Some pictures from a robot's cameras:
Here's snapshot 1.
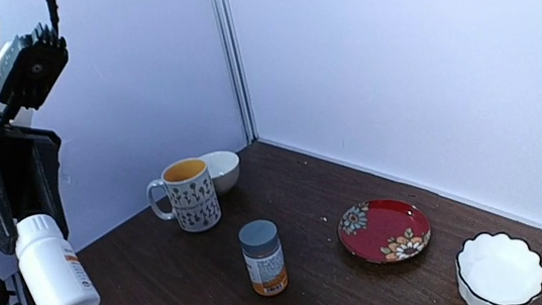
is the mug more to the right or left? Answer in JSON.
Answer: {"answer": "left"}
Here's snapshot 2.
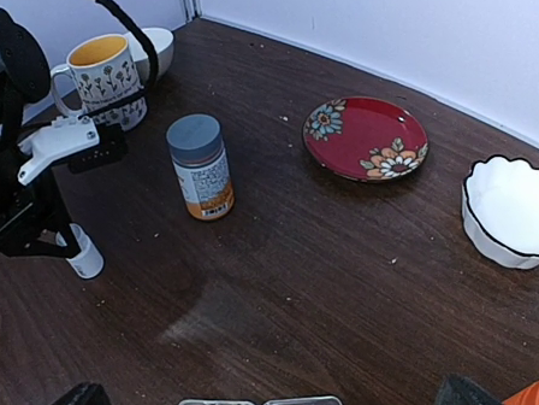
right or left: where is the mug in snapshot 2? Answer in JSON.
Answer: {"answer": "left"}
